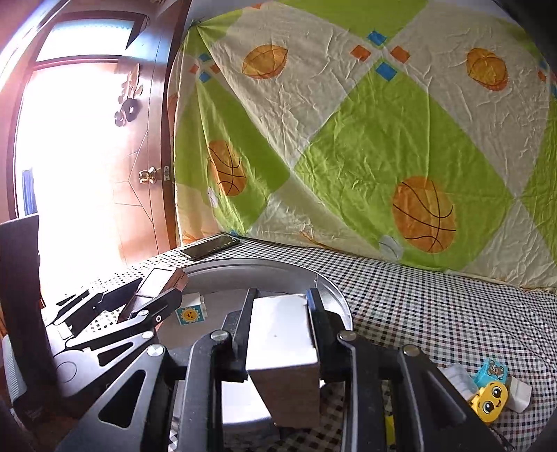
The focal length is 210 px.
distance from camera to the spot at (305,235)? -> I'd say 54.0 centimeters.
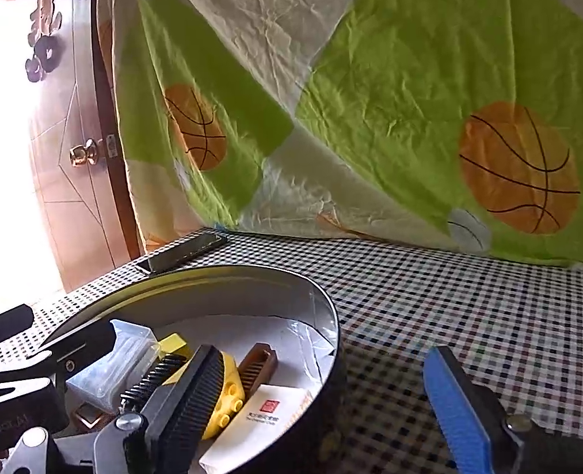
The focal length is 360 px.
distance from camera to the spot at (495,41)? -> I'd say 30.2 centimeters.
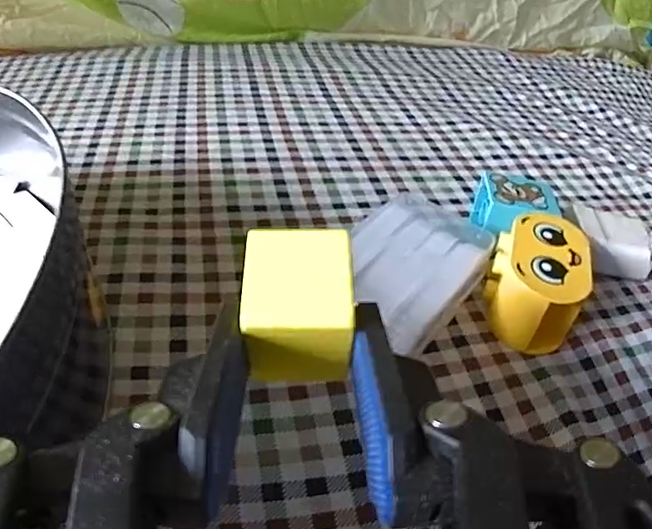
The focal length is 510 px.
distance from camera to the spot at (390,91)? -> I'd say 39.7 centimeters.
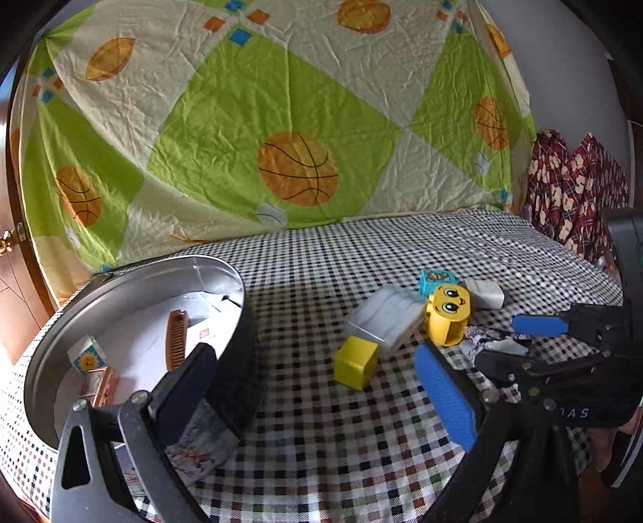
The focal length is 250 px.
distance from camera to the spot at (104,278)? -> I'd say 40.8 centimeters.
